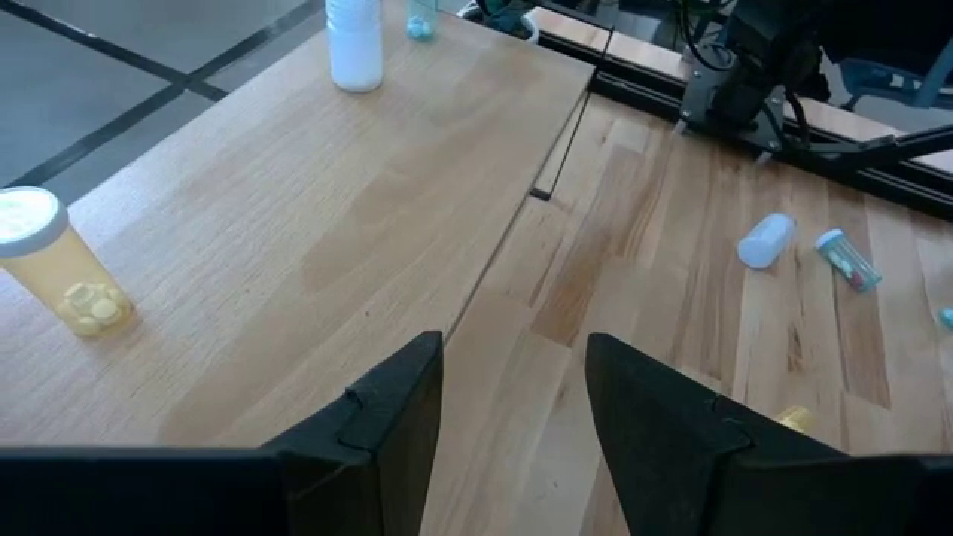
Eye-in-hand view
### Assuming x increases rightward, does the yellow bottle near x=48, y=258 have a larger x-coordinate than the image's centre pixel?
no

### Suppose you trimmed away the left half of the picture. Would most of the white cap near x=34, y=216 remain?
no

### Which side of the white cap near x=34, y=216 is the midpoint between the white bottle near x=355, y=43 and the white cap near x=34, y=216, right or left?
right

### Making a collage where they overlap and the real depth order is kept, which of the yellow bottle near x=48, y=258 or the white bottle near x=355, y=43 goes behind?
the white bottle

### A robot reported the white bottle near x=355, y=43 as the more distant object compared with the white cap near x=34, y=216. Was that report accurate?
yes

